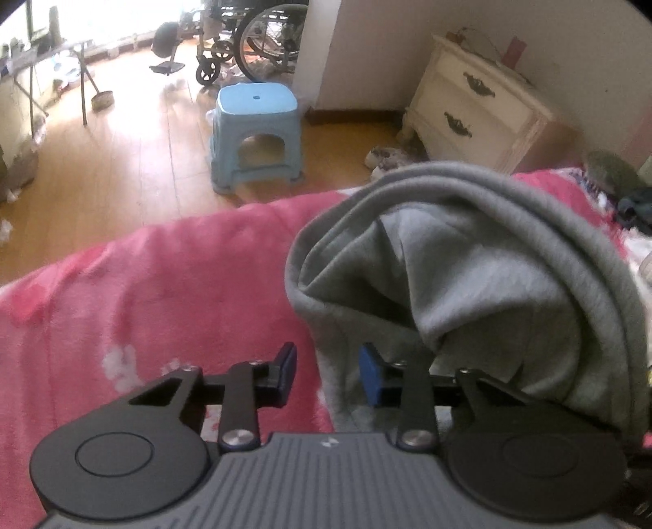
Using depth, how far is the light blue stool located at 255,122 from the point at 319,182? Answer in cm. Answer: roughly 33.0 centimeters
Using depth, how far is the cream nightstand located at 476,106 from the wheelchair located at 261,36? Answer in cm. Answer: roughly 113.5 centimeters
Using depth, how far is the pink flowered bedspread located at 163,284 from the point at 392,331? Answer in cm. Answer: roughly 16.3 centimeters
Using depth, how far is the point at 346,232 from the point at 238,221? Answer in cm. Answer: roughly 10.5 centimeters
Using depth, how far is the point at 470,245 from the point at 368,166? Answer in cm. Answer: roughly 104.9 centimeters
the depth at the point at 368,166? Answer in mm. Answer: roughly 1098 millimeters
